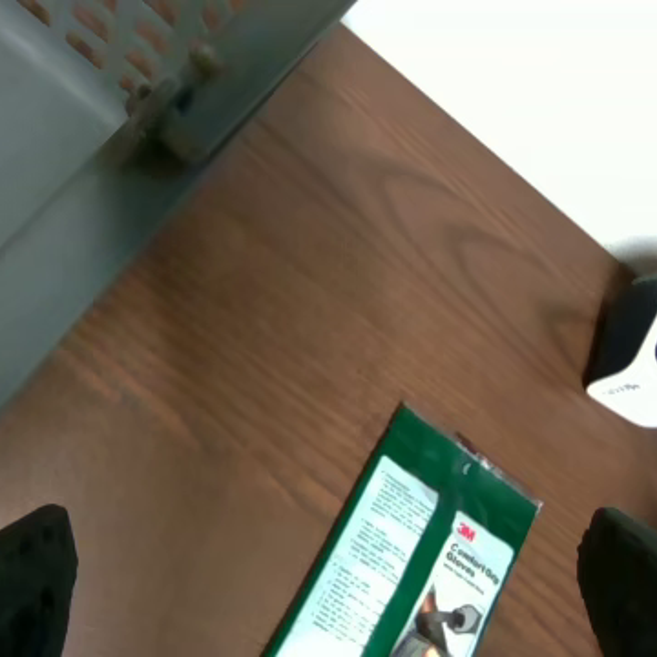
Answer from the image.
**Question:** Tell me which way, left or right, the TCP should go for the green packet.
**Answer:** right

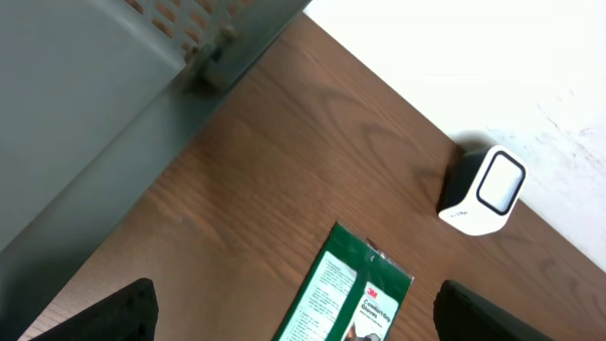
**Question:** Tell me which way, left or right, the TCP should go for the green packet.
**Answer:** right

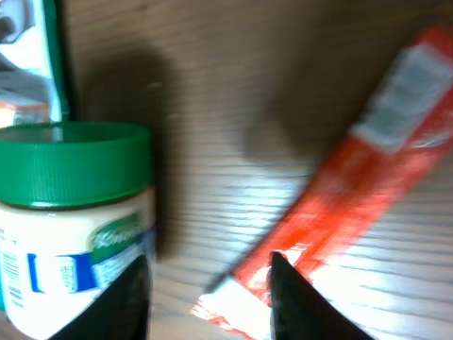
**Question:** Tell me which way, left or right, the TCP should go for the green-lidded Knorr jar @ (70, 174).
**Answer:** left

